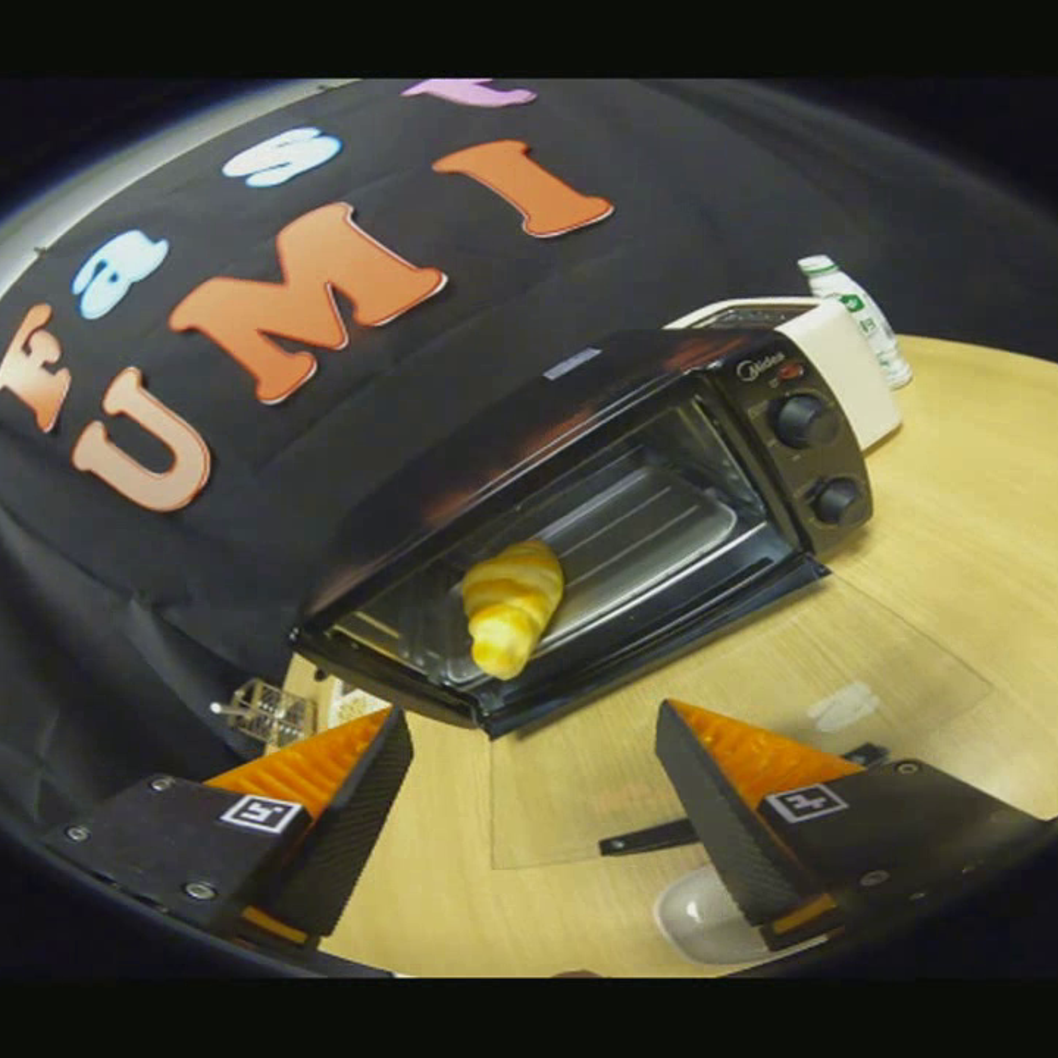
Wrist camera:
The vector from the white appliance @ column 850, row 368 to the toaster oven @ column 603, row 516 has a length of 254 mm.
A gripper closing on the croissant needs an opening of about 67 mm.
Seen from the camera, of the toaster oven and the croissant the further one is the toaster oven.
